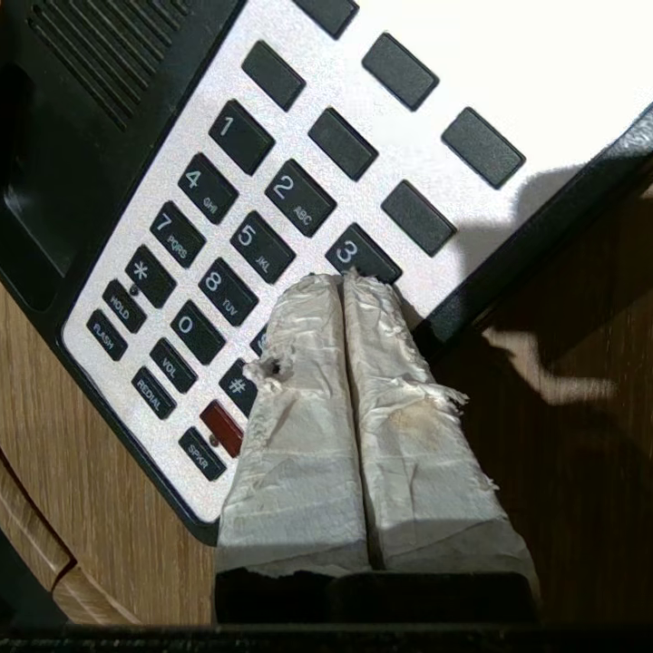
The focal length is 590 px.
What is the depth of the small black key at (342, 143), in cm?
13.7
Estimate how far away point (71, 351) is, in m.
0.195
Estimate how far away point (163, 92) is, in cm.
15.2
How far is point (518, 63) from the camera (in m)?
0.111
